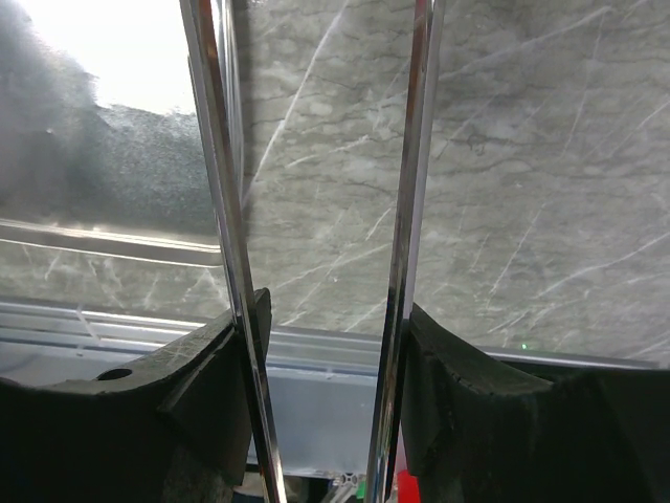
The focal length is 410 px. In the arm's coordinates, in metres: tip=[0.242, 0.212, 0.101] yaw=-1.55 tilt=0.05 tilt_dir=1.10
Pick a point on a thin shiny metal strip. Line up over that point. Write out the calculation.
Thin shiny metal strip: pixel (382, 432)
Spot straight below the gripper: (342, 153)
Error right in the image ≈ 0.019 m
Error up in the image ≈ 0.000 m
Image right, in the arm's axes = (cos(yaw), sin(yaw)) = (cos(-1.55), sin(-1.55)) = (0.021, -1.000)
Image up, in the arm's axes = (-sin(yaw), cos(yaw)) = (1.000, 0.021)
Move = error right · image right + error up · image up = 0.019 · (0.021, -1.000) + 0.000 · (1.000, 0.021) = (0.000, -0.019) m
Target = tip + move = (0.242, 0.212) + (0.000, -0.019) = (0.242, 0.193) m
Distance to move = √(0.000² + (-0.019)²) = 0.019 m
Lined up to begin with (within 0.02 m)? 0.019 < 0.02, so yes
